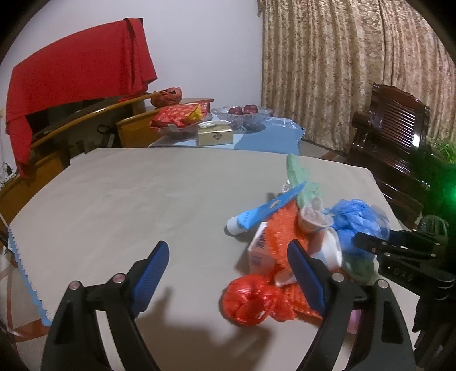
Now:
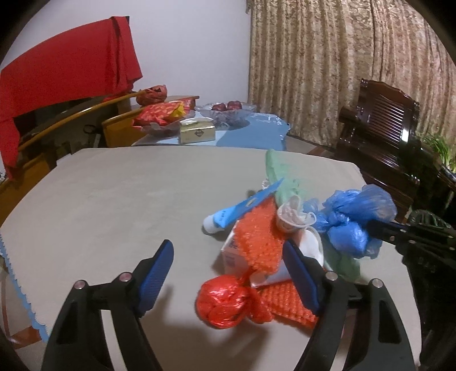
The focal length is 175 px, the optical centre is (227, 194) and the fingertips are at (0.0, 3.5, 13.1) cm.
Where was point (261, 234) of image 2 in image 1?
[287, 234]
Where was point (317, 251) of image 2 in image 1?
[336, 251]
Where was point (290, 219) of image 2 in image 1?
[313, 219]
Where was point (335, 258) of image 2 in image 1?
[351, 258]
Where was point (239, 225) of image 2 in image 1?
[270, 225]
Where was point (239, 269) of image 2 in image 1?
[266, 268]
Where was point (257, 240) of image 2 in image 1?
[284, 239]
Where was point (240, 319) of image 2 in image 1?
[264, 317]
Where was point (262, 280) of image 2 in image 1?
[286, 279]
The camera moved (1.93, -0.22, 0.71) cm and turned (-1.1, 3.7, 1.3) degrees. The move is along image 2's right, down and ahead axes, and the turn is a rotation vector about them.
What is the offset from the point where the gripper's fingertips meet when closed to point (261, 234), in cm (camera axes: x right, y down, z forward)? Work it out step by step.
Same point in image 1: (287, 234)
Lens distortion: too large to triangulate
Estimated depth ≈ 16.2 cm
Right of the camera ≈ 3.2 cm
Down from the camera ≈ 3.9 cm
From the fingertips = (right, down, depth) - fingertips = (3.2, 3.9, 16.2) - (0.0, 3.5, 13.1) = (3.2, 0.4, 3.1) cm
Is that point where the fingertips would close? no
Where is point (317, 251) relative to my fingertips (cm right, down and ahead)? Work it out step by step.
Same point in image 1: (336, 251)
Lens distortion: too large to triangulate
Estimated depth ≈ 15.8 cm
Right of the camera ≈ 9.4 cm
Down from the camera ≈ 5.9 cm
From the fingertips = (right, down, depth) - fingertips = (9.4, 5.9, 15.8) - (0.0, 3.5, 13.1) = (9.4, 2.4, 2.7) cm
Is that point where the fingertips would close? no
